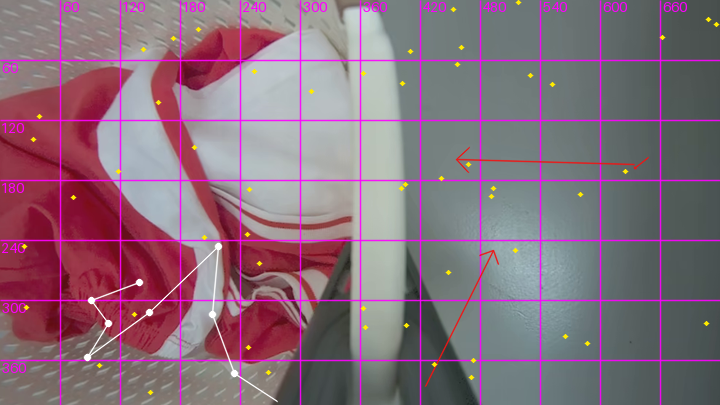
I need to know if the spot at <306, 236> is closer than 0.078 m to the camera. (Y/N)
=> N
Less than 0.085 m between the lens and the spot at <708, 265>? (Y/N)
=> N
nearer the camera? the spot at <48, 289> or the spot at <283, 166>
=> the spot at <283, 166>
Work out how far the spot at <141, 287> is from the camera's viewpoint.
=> 0.201 m
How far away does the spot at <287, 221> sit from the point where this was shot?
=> 0.179 m
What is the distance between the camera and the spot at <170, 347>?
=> 0.202 m
